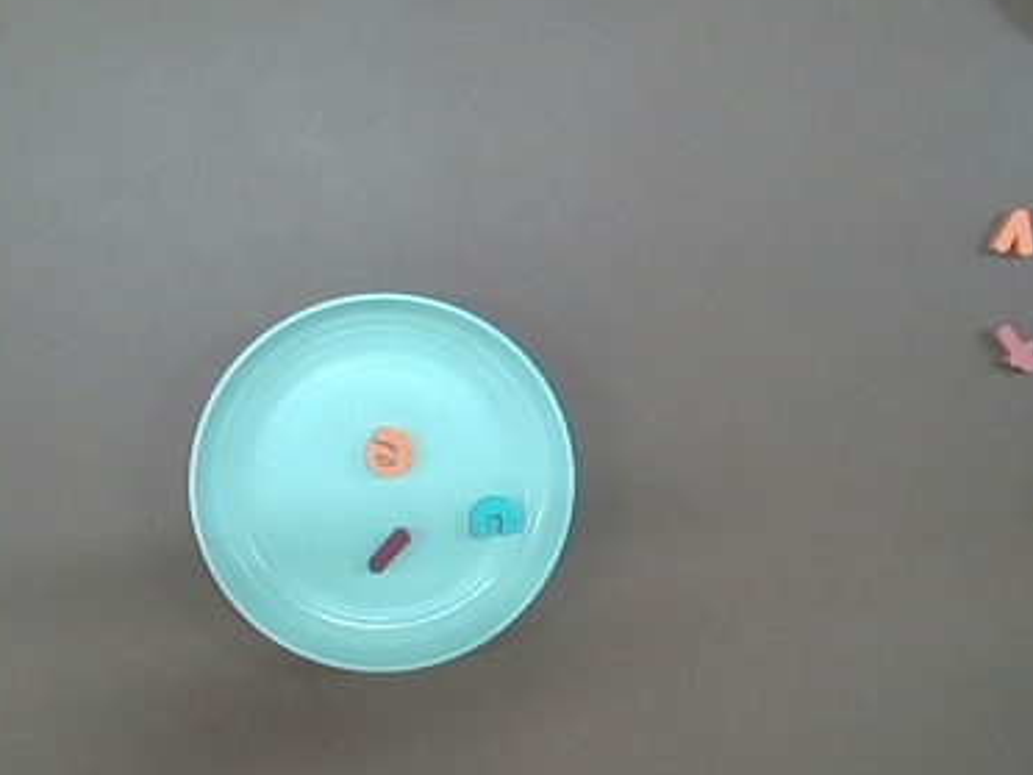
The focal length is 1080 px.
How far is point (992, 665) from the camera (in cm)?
63.0
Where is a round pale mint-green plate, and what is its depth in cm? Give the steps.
Pixel: (290, 509)
Edge pixels: (190, 483), (573, 483)
Size in the image = 573 − 190 = 383 px
Real size ≈ 19.8 cm
Distance from the camera = focal length × real size / size in the image = 1080 × 19.8 / 383 = 55.8 cm
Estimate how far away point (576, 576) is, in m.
0.598
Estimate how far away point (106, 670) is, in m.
0.581
